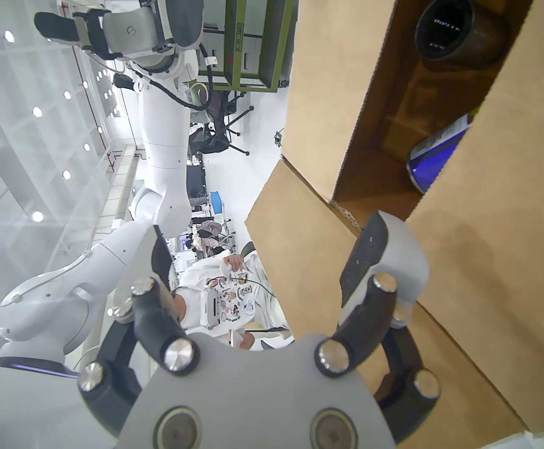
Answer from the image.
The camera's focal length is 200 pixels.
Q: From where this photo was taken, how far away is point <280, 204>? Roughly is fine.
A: Approximately 26 centimeters.
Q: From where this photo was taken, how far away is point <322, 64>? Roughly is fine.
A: Approximately 16 centimeters.
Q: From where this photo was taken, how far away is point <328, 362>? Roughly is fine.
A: Approximately 5 centimeters.
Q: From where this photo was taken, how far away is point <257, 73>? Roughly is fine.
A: Approximately 156 centimeters.
